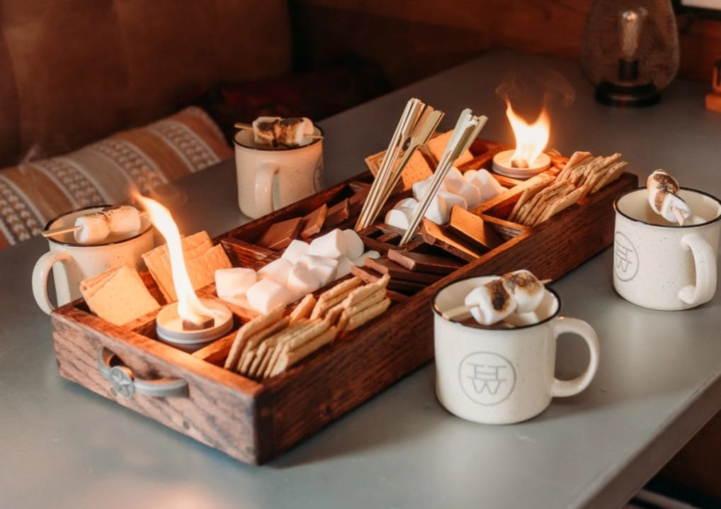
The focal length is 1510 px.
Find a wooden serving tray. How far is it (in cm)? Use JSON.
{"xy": [328, 368], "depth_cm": 111.6}
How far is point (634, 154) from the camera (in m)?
1.669
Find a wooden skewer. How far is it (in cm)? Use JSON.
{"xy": [445, 163], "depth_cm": 130.7}
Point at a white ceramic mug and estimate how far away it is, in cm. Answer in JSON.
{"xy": [503, 359], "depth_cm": 109.4}
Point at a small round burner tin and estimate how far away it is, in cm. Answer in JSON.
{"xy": [194, 337], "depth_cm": 115.4}
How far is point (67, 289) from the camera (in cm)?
129.4
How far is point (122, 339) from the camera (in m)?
1.140
